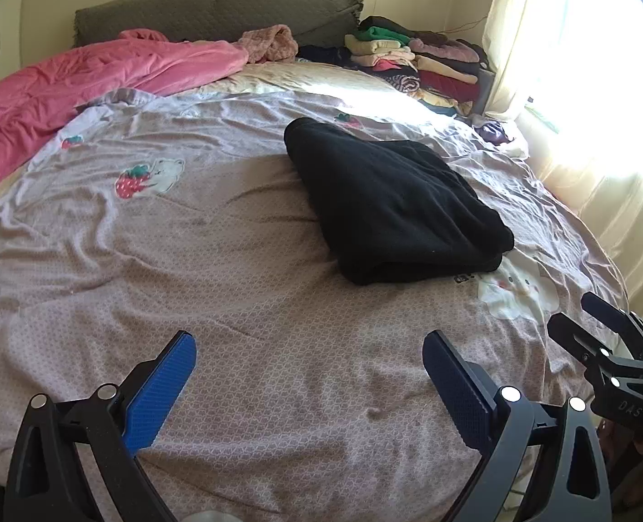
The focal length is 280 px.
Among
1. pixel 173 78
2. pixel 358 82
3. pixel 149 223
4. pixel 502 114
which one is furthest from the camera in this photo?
pixel 502 114

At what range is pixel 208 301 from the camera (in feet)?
0.599

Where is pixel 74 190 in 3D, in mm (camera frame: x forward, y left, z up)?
(243, 312, 90)

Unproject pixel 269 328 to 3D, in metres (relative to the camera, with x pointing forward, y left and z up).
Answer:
(0.179, 0.034, -0.045)

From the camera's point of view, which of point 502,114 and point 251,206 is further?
point 502,114

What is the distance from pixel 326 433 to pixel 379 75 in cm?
185.2

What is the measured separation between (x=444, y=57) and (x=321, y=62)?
2.792 feet

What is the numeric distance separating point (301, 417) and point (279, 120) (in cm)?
46.3

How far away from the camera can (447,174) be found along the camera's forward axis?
0.976ft

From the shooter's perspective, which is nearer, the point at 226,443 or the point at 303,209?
the point at 226,443

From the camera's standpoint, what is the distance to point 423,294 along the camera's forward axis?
223mm

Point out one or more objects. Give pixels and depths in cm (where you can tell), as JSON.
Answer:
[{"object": "bright curtained window", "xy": [581, 81]}, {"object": "rumpled pink duvet", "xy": [58, 90]}, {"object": "black garment", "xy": [391, 199], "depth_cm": 21.7}, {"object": "mauve patterned bedspread", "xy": [225, 286], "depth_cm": 19.6}]

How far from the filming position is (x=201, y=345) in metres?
0.160

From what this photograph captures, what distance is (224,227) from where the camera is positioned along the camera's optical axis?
24.6 cm

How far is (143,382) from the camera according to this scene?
65mm

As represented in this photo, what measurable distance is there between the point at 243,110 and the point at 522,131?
6.186 ft

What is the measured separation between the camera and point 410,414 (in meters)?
0.156

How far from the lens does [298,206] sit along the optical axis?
287 millimetres
